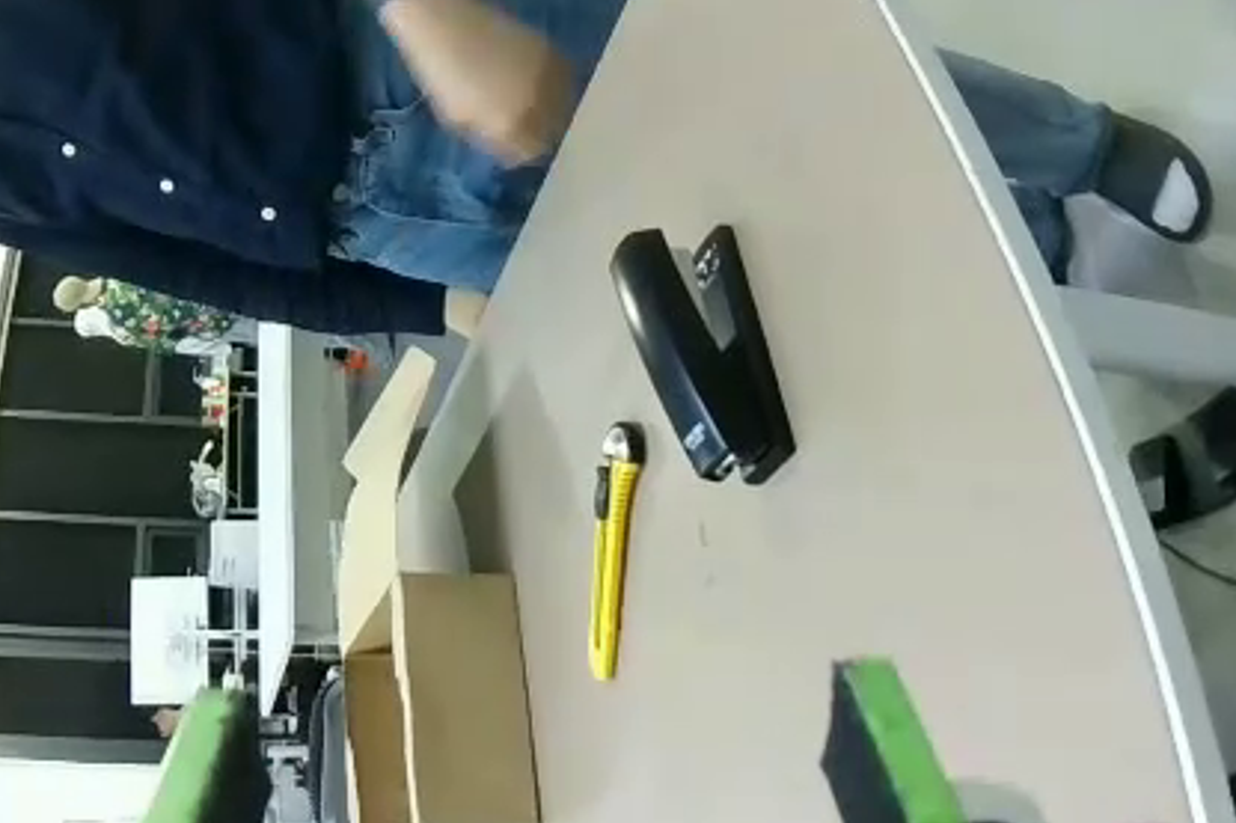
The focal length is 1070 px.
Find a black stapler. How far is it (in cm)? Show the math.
Location: (702, 331)
Edge pixels: (649, 371), (766, 337)
Span in pixels = √((766 - 649)² + (371 - 337)²) = 122 px
Physical span ≈ 5.4 cm
Depth = focal length × physical span / span in pixels = 1070 × 5.4 / 122 = 47.4 cm
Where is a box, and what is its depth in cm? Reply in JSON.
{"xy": [444, 782], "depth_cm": 66.7}
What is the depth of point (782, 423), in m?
0.429
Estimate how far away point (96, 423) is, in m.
6.576
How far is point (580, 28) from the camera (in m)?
0.846
